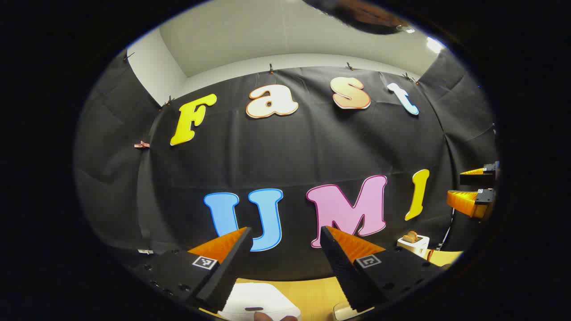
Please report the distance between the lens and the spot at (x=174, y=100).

It's about 62.7 centimetres away.

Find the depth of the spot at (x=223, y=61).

127.2 centimetres from the camera.

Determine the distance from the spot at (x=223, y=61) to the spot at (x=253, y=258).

approx 221.2 centimetres

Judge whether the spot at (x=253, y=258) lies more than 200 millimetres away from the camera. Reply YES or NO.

YES

